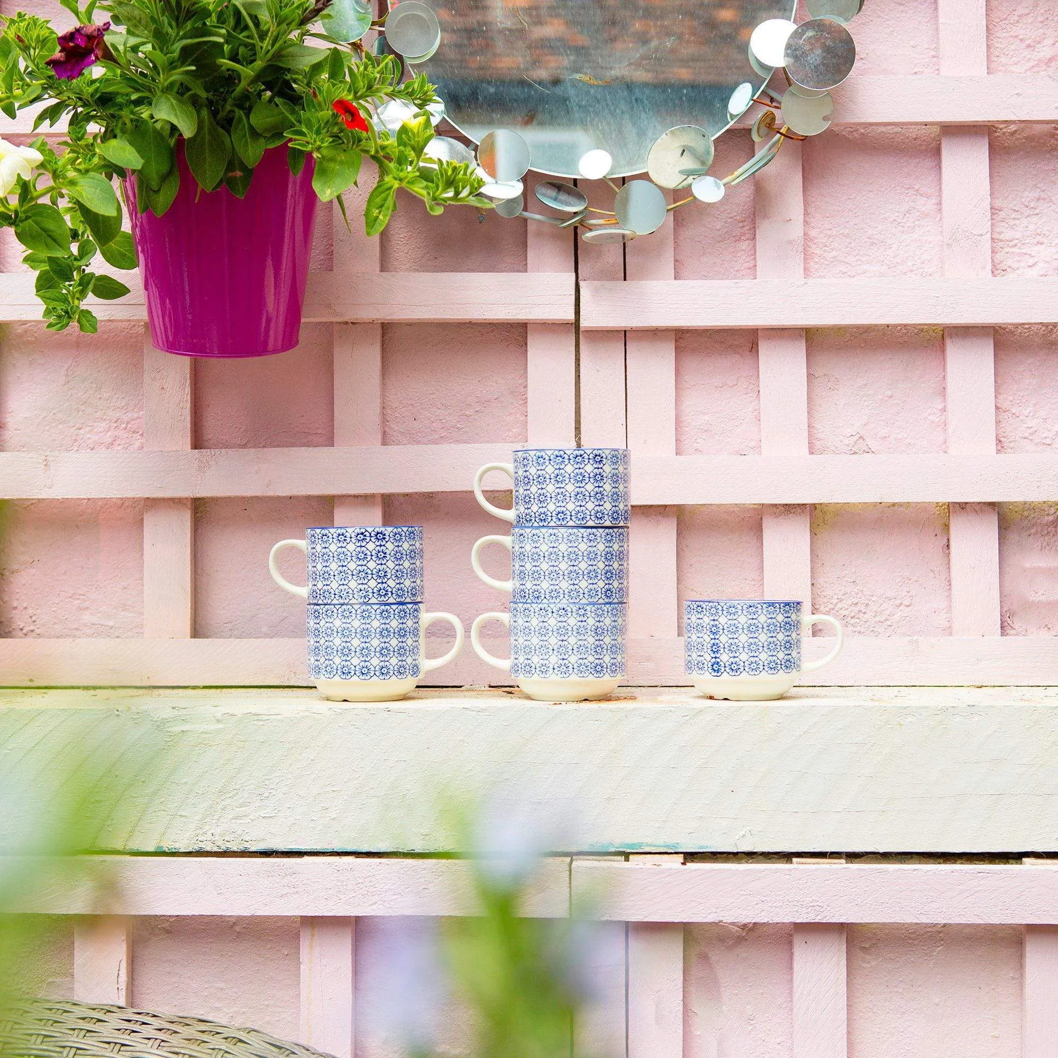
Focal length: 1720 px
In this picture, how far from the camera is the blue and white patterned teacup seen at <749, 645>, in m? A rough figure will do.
about 1.28 m
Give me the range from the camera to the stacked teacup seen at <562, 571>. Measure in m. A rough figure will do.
about 1.30 m
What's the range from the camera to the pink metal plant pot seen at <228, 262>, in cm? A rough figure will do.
about 128 cm
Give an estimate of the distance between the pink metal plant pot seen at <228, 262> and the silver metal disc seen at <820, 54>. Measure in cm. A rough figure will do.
about 49 cm
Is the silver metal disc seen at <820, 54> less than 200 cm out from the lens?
yes
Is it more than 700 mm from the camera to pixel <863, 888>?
yes
